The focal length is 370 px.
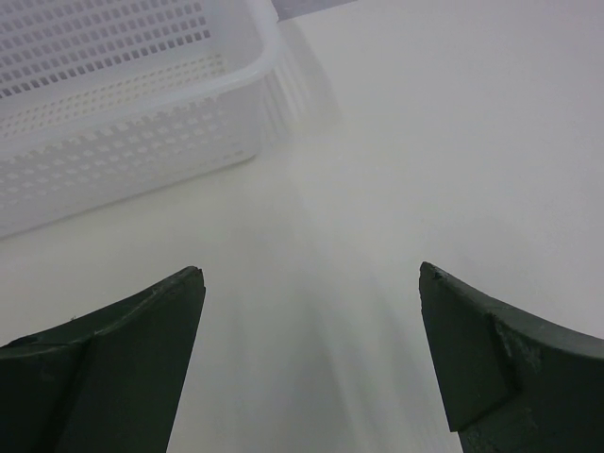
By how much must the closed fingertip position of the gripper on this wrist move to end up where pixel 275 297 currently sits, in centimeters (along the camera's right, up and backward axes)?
(-2.3, -2.9, -10.4)

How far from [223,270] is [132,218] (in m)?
0.102

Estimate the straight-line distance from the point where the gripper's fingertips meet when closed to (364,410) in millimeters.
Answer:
108

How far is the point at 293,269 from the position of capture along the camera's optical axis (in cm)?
26.3

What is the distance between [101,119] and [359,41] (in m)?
0.300

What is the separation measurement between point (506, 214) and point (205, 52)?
362mm

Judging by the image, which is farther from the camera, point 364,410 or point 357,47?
point 357,47

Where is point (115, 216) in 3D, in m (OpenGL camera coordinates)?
(-0.163, 0.009, -0.312)

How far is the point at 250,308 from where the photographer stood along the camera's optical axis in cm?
25.1

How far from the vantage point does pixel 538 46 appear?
0.364 metres

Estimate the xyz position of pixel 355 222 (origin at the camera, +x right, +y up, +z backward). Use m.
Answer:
(0.036, 0.004, -0.278)

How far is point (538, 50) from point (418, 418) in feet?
1.193

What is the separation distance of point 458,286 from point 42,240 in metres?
0.334

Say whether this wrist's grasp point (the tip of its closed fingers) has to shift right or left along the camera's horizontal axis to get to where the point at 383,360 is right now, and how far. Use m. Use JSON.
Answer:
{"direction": "right", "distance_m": 0.045}

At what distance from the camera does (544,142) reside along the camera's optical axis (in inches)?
11.64

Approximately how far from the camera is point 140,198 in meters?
0.319

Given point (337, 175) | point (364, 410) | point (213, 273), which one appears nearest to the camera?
point (364, 410)

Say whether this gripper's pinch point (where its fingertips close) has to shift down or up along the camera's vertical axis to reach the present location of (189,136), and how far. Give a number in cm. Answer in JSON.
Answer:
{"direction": "up", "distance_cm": 8.5}

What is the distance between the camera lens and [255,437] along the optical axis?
0.681 ft

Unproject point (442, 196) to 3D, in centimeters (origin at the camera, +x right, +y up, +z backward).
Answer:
(10.3, 2.3, -28.0)

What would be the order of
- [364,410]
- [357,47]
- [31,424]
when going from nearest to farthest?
1. [31,424]
2. [364,410]
3. [357,47]

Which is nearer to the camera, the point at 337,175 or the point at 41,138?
the point at 41,138

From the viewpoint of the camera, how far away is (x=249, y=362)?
23.1 cm

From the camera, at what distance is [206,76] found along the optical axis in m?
0.401

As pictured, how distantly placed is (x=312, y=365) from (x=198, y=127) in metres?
0.178

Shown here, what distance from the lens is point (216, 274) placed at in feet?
0.883

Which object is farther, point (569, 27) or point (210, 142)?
point (569, 27)
